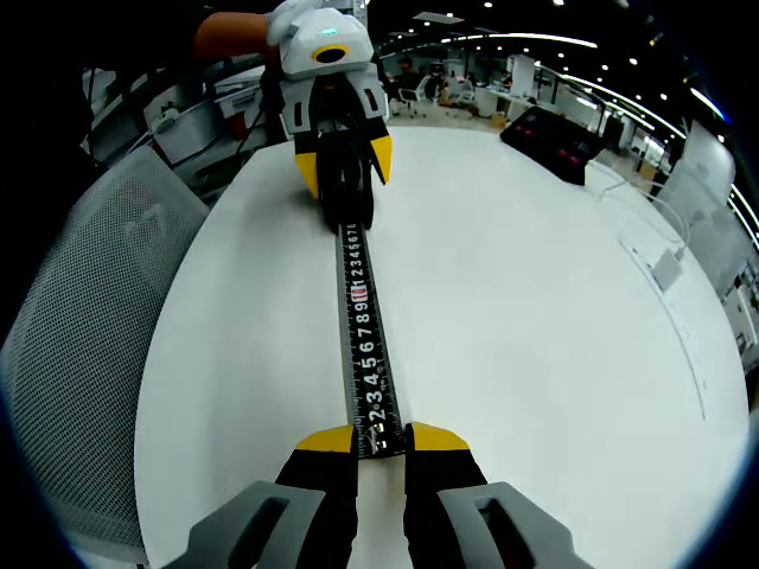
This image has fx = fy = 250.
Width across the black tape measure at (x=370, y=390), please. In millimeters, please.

24 mm, roughly.

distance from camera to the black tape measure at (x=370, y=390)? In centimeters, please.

12.8 cm, roughly.

